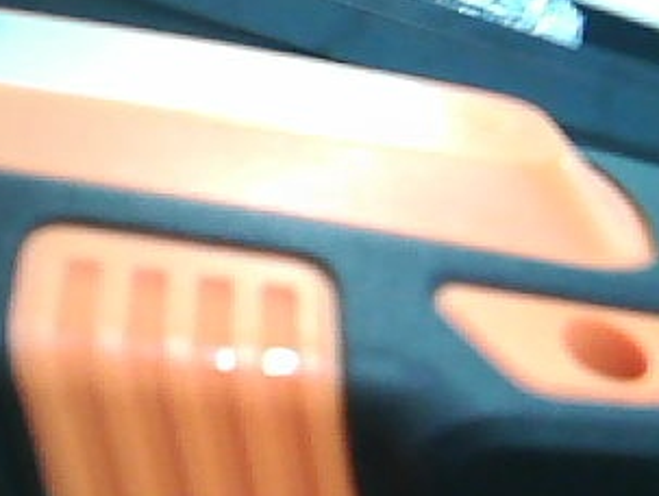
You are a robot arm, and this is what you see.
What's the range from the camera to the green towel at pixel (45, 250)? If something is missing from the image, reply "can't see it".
can't see it

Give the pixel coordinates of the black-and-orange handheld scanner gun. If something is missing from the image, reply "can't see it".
(231, 373)

